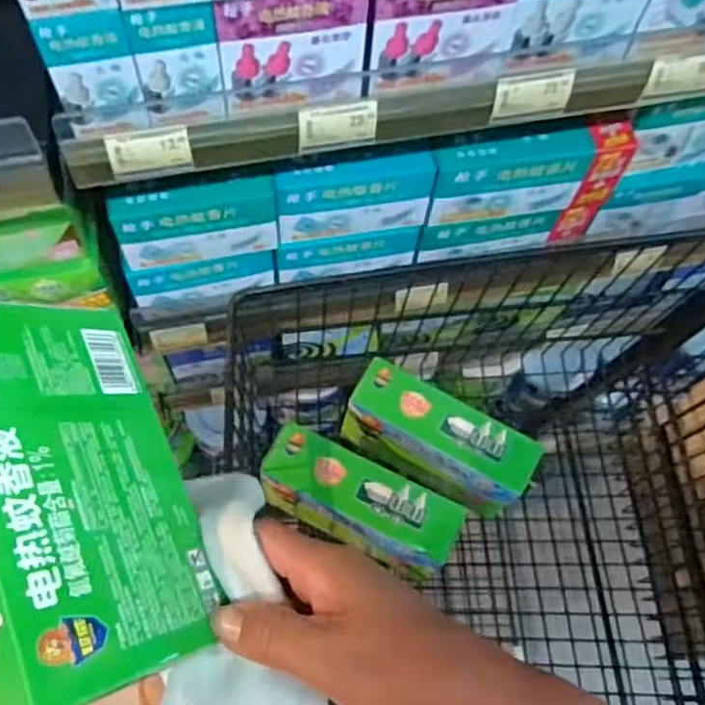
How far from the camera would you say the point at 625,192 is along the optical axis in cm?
77.7

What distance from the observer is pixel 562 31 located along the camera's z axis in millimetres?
559

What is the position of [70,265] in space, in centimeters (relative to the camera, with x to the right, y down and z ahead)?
(-29.1, -8.9, 65.9)

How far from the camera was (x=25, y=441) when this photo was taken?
0.271 meters

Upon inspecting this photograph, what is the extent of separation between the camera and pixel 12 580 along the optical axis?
236mm

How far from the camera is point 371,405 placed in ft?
2.105

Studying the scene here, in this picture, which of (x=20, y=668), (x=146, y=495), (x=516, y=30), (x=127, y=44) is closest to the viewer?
(x=20, y=668)

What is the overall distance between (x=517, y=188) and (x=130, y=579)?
58.1 centimetres

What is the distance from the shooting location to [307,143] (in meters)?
0.563

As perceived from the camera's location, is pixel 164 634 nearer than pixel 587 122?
Yes

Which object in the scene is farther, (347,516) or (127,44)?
(347,516)

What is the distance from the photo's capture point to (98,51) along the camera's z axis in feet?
1.525

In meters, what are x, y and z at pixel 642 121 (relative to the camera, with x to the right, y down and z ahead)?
(0.294, -0.234, 0.712)

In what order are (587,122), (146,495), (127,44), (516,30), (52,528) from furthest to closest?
1. (587,122)
2. (516,30)
3. (127,44)
4. (146,495)
5. (52,528)

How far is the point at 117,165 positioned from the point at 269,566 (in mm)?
380

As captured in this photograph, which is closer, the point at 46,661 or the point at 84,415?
the point at 46,661

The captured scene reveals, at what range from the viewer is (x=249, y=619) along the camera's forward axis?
0.905 ft

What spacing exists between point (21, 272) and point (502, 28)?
496 mm

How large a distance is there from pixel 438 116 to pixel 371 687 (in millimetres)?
494

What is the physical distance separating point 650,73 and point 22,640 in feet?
2.091

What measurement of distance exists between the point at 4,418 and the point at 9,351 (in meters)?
0.036

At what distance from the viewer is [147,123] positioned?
0.525 m

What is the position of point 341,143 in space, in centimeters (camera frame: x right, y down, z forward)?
(-1.1, -17.7, 57.3)
